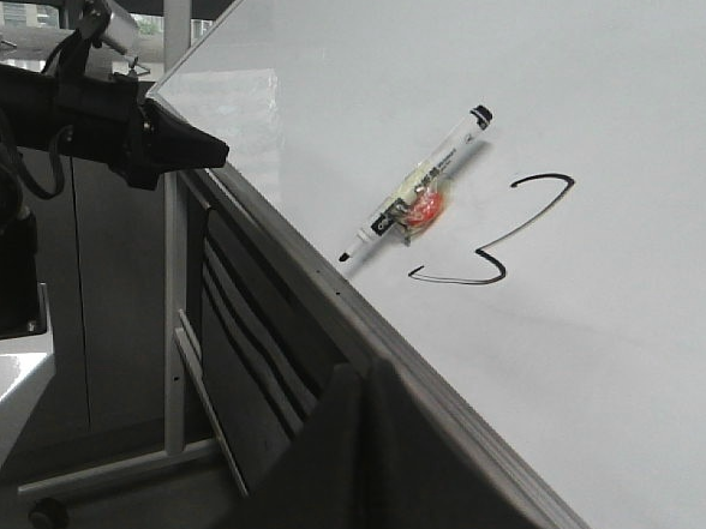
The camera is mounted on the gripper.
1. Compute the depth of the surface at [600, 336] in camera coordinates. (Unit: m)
I'd estimate 0.277 m.
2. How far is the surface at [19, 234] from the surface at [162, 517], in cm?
Estimated: 100.1 cm.
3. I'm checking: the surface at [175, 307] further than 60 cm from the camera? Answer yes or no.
yes
